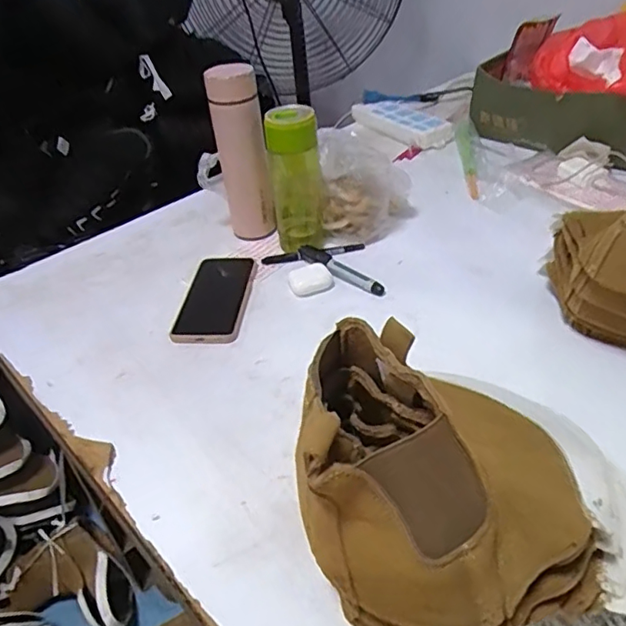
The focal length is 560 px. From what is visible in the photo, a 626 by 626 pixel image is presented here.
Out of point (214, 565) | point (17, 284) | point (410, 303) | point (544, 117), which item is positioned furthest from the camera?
point (544, 117)

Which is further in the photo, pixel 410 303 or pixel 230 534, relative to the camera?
pixel 410 303

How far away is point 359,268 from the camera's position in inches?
29.33

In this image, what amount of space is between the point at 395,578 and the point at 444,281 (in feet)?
1.548

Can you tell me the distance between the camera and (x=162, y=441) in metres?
0.551

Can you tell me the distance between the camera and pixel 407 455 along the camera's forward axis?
260 mm

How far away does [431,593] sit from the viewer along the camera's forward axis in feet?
0.953

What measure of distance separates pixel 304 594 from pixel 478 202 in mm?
655

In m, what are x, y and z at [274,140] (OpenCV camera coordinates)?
(-0.047, -0.215, 0.694)

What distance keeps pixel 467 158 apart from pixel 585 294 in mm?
497

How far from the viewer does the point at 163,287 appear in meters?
0.748

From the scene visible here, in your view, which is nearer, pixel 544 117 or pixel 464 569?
pixel 464 569

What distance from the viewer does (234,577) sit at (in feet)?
1.390

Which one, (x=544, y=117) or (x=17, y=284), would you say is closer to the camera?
(x=17, y=284)

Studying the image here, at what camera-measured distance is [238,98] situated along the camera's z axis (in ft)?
2.350

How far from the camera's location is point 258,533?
0.448 meters

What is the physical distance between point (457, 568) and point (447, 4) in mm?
1499

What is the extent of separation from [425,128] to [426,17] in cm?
57.3

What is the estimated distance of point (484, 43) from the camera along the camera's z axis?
1.551 metres

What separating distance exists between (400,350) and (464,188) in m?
0.703

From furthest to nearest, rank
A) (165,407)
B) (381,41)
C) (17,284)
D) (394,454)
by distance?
1. (381,41)
2. (17,284)
3. (165,407)
4. (394,454)

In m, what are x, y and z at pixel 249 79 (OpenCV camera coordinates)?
(-0.080, -0.293, 0.699)

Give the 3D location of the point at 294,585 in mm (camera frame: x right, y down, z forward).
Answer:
(-14, 202, 414)
